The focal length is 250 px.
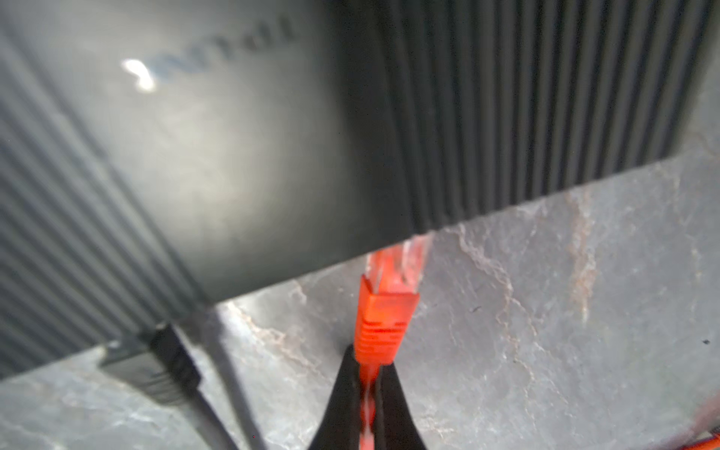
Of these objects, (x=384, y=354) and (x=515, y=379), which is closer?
(x=384, y=354)

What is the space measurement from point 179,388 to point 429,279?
0.079 metres

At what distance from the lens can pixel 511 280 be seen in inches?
3.69

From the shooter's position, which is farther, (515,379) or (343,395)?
(515,379)

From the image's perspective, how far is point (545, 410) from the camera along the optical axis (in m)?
0.137

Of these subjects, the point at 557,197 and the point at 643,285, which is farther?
the point at 643,285

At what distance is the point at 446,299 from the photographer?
0.092m

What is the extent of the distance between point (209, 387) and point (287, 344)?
3.3cm

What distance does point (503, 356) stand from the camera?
0.366 feet

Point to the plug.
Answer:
(386, 311)

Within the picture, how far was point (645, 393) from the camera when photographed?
149 millimetres

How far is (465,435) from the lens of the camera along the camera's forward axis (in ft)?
0.437

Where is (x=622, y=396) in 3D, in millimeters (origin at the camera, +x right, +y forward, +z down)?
(149, 146, 98)

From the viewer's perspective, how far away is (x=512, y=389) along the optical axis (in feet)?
0.404

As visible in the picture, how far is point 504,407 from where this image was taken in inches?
5.07

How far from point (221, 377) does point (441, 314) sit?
0.268ft

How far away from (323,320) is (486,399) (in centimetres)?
9.6

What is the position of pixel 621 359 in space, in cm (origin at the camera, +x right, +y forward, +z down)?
(13.1, 12.9, 6.8)

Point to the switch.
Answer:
(242, 156)
